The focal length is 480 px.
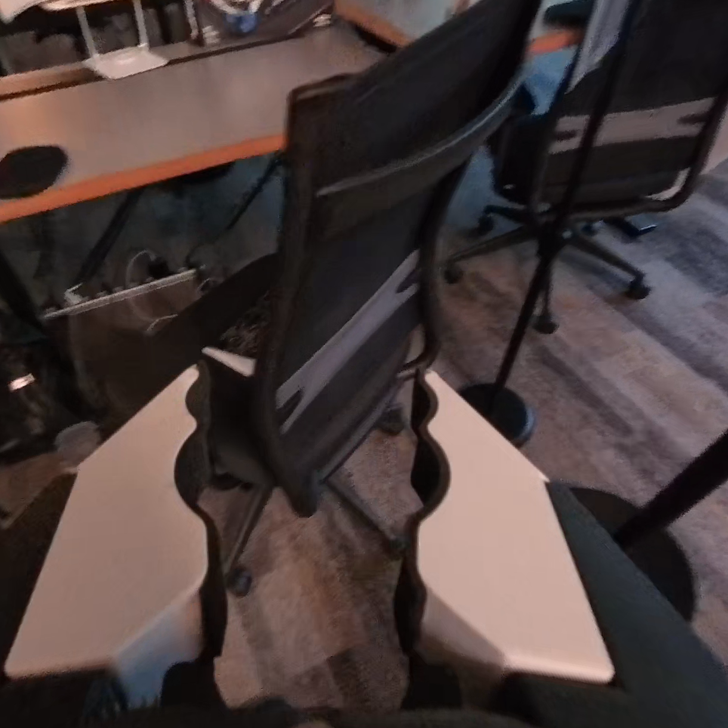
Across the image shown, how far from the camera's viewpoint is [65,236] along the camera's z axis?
213.5cm

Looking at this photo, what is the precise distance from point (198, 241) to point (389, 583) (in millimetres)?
1636

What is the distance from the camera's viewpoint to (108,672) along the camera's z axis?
0.177ft

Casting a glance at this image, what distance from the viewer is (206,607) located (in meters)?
0.07

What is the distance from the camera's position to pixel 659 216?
2.21 m

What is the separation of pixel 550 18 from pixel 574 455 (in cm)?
107.6

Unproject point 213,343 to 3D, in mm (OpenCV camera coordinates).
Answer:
(-302, -35, 931)

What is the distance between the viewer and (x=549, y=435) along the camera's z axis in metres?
1.42

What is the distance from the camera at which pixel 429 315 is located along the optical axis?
965 millimetres

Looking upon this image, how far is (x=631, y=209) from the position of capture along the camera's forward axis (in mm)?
1558

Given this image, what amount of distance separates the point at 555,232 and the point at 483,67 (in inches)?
20.08

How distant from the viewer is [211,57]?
137.9 centimetres

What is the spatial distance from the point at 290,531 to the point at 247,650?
292mm

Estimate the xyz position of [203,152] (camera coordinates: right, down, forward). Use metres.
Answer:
(-0.330, -0.416, 0.987)

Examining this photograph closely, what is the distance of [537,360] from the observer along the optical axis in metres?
1.62

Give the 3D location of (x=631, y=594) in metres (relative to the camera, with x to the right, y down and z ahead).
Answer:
(0.038, 0.034, 0.071)

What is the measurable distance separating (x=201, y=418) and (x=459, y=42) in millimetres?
505
